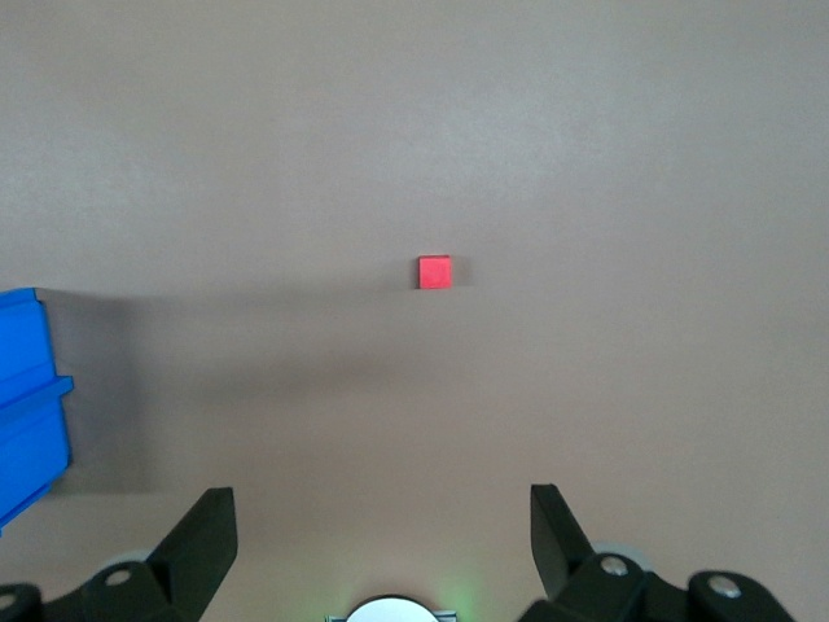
The approach depth from the fingertips to the red cube at (435,266) is about 0.418 m.
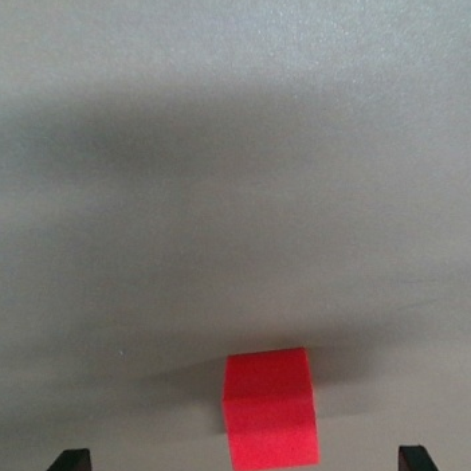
The approach depth from the fingertips to the red cube at (270,413) is about 0.034 m.
